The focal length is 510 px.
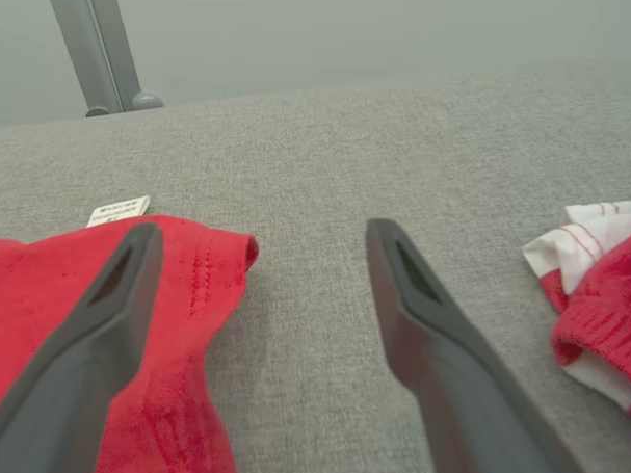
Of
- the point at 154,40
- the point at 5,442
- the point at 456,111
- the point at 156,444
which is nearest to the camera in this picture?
the point at 5,442

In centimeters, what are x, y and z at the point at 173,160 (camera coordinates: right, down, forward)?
(-7.5, -3.9, 26.2)

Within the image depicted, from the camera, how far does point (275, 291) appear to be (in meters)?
0.187

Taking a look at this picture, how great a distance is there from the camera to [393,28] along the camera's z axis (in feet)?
1.979

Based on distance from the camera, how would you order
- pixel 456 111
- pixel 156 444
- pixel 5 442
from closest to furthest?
pixel 5 442 → pixel 156 444 → pixel 456 111

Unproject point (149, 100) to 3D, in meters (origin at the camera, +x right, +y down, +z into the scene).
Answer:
(-0.210, -0.172, 0.622)

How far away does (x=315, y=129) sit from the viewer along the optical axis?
287 mm

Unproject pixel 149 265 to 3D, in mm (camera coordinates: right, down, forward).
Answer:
(-31, 6, 95)

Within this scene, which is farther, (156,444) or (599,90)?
(599,90)

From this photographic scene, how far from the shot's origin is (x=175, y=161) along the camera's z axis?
26.2cm

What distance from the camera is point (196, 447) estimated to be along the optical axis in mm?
131

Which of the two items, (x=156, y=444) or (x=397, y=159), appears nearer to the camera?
(x=156, y=444)

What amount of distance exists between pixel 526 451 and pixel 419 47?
0.616 meters

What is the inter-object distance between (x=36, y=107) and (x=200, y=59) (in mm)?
216

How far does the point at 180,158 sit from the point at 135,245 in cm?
17.7

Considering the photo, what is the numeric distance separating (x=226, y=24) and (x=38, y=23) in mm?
215

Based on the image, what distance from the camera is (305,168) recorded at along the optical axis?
0.251 meters

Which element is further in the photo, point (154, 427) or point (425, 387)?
point (154, 427)

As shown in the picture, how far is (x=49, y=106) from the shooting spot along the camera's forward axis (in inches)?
23.53

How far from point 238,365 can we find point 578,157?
0.610 ft

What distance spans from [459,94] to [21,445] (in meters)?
0.305

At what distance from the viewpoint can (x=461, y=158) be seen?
25.3cm

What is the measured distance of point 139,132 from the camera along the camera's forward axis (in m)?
0.298
